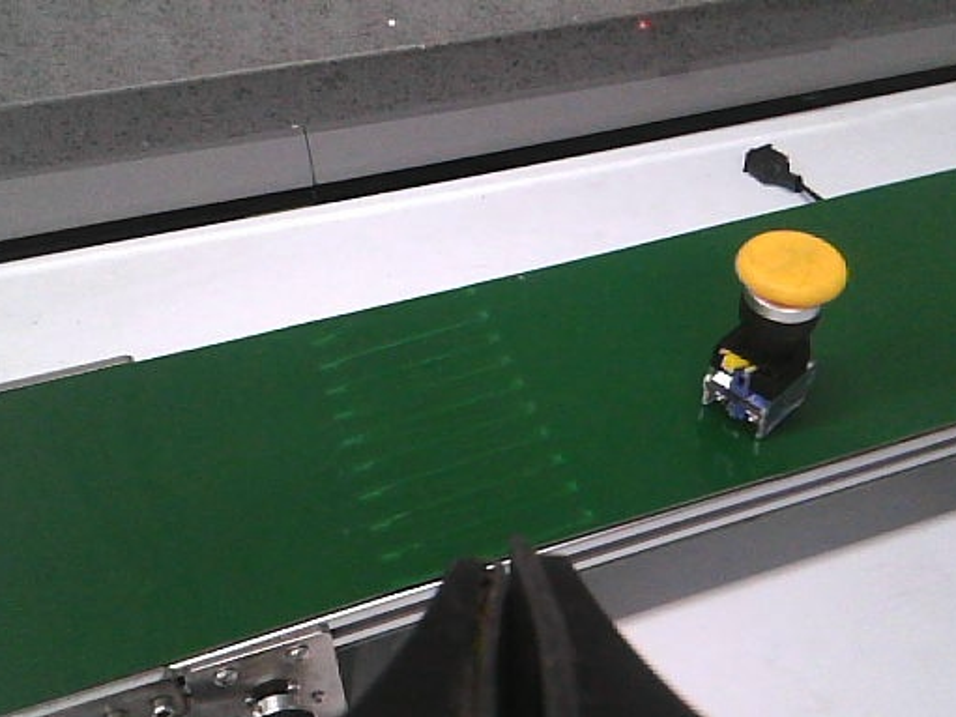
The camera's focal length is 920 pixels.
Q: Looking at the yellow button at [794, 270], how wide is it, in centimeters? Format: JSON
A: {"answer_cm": 3.6}
